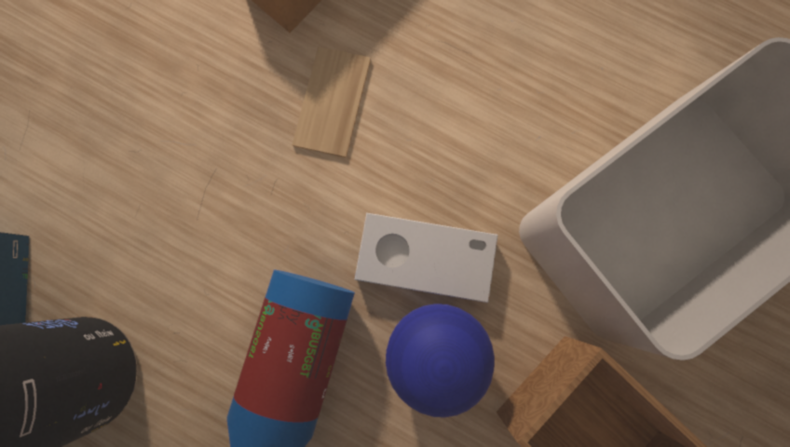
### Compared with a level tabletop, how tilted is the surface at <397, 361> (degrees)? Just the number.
52

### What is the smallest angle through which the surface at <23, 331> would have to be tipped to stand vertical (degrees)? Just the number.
0

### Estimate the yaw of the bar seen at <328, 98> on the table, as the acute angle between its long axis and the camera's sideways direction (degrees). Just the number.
77

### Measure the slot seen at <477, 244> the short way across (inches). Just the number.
0.2

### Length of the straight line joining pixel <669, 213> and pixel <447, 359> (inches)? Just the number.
6.6

